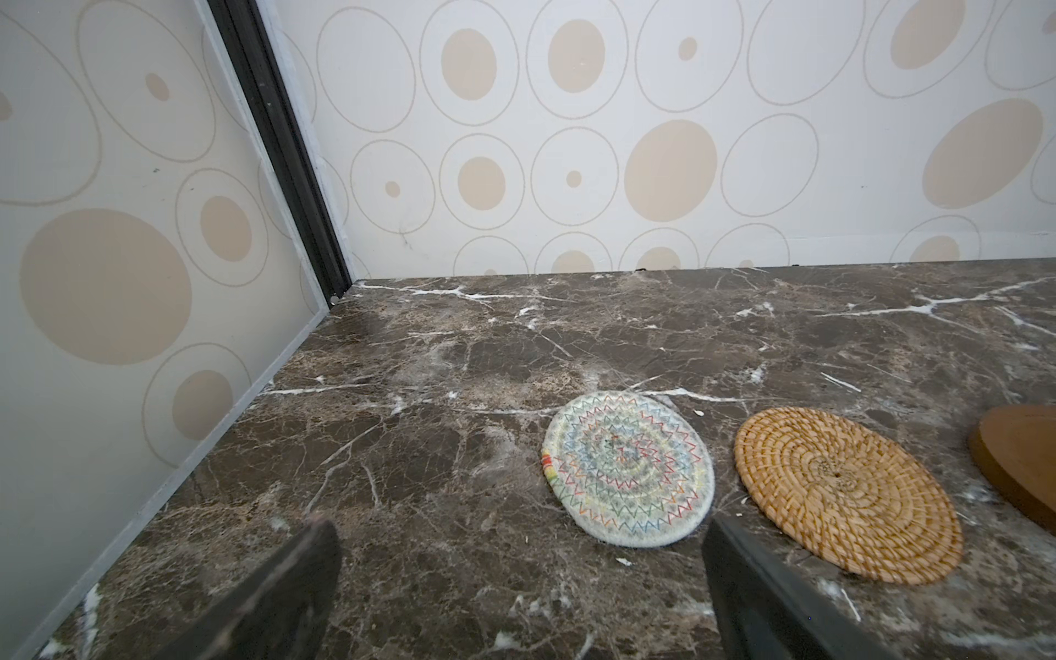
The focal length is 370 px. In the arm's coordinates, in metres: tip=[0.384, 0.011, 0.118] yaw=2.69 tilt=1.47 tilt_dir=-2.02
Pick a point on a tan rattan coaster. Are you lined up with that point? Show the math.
Tan rattan coaster: pixel (834, 482)
Going straight down, the gripper lands: below the image
Error right in the image ≈ 0.178 m
Error up in the image ≈ 0.084 m
Image right, in the arm's axes = (cos(yaw), sin(yaw)) = (cos(2.69), sin(2.69)) = (-0.900, 0.436)
Image up, in the arm's axes = (-sin(yaw), cos(yaw)) = (-0.436, -0.900)
Move = error right × image right + error up × image up = 0.178 × (-0.900, 0.436) + 0.084 × (-0.436, -0.900) = (-0.197, 0.002) m
Goal = tip + move = (0.384, 0.011) + (-0.197, 0.002) = (0.187, 0.013) m
Length of the move = √((-0.197)² + 0.002²) = 0.197 m
Lined up (within 0.02 m)? 0.197 ≥ 0.02, so no
